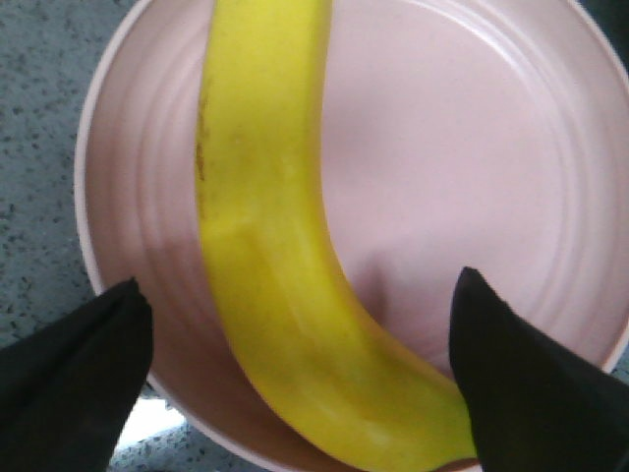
the banana at pixel column 274, row 274 z-depth: 4 inches.
direct distance the spot at pixel column 157, row 404–the plate at pixel column 462, row 147: 6 inches.
the spot at pixel column 410, row 244 camera range: 7 inches.
depth at the spot at pixel column 443, row 412: 4 inches.
depth to the plate at pixel column 462, row 147: 7 inches.
